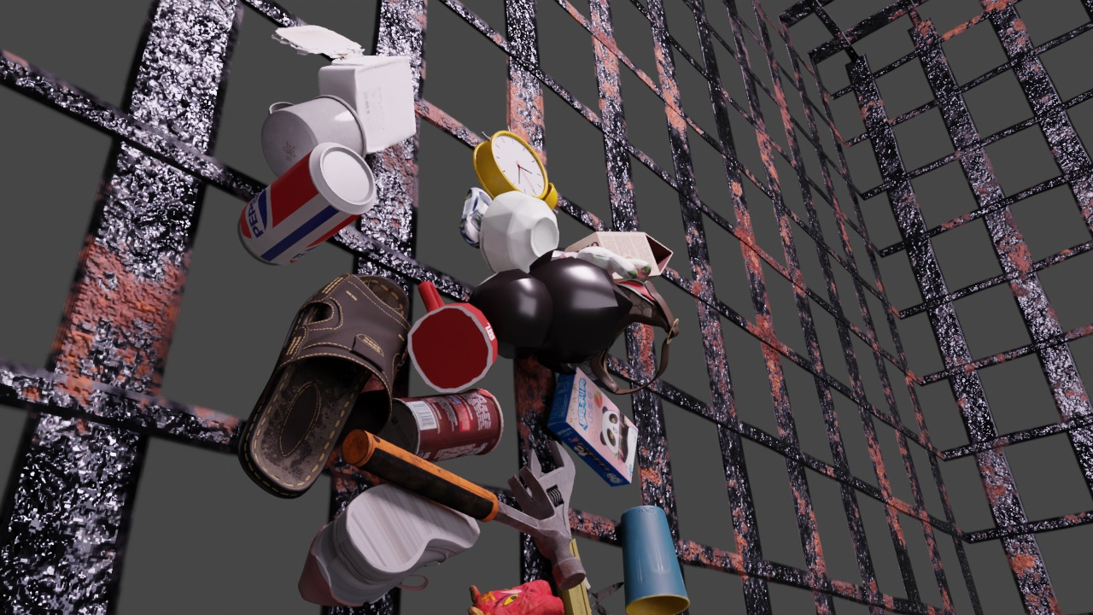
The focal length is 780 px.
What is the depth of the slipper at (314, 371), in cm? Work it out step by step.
Opposite edges: (385, 277), (282, 498)
Physical size across the view ≈ 22.5 cm
Size in the image = √((385 - 282)² + (498 - 277)²) = 244 px
Distance from the camera = focal length · physical size / size in the image = 780 · 22.5 / 244 = 71.9 cm
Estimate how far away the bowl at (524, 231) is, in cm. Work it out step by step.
Opposite edges: (518, 191), (518, 269)
Physical size across the view ≈ 10.1 cm
Size in the image = 269 - 191 = 78 px
Distance from the camera = focal length · physical size / size in the image = 780 · 10.1 / 78 = 101.0 cm
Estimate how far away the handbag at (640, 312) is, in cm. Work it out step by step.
Opposite edges: (650, 281), (612, 393)
Physical size across the view ≈ 15.7 cm
Size in the image = √((650 - 612)² + (393 - 281)²) = 118 px
Distance from the camera = focal length · physical size / size in the image = 780 · 15.7 / 118 = 103.8 cm
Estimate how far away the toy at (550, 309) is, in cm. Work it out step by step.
Opposite edges: (500, 354), (616, 285)
Physical size across the view ≈ 16.1 cm
Size in the image = √((616 - 500)² + (354 - 285)²) = 135 px
Distance from the camera = focal length · physical size / size in the image = 780 · 16.1 / 135 = 93.0 cm
